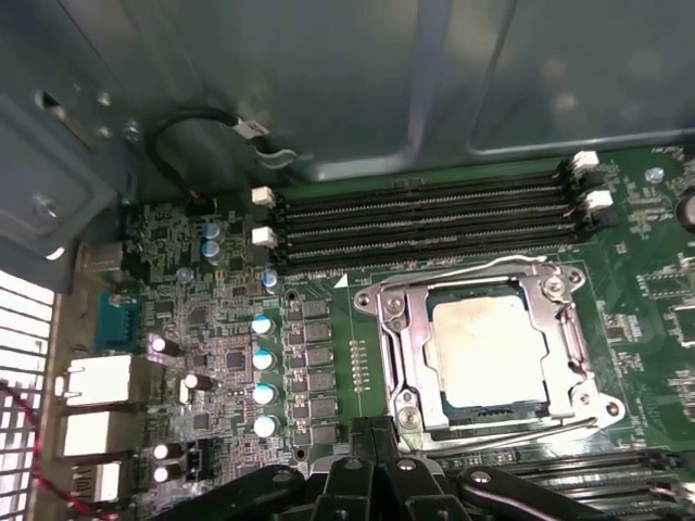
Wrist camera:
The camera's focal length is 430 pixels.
1. Say how far the point at (629, 32) is from the point at (78, 37). Answer in inches. No need to be exact.
7 inches.
2. Say which is nearer to the lens: the point at (554, 505) or the point at (556, 201).
The point at (554, 505).
3. How far is the point at (538, 339) away from the point at (103, 414)? Answer in inches. No need to be exact.
7 inches.
4. Is the point at (78, 37) nearer to the camera than the point at (538, 339), or the other way round?
The point at (78, 37).
5. Can you measure the point at (556, 201) to the point at (316, 401)? Answer in inches. No need to be exact.
6 inches.
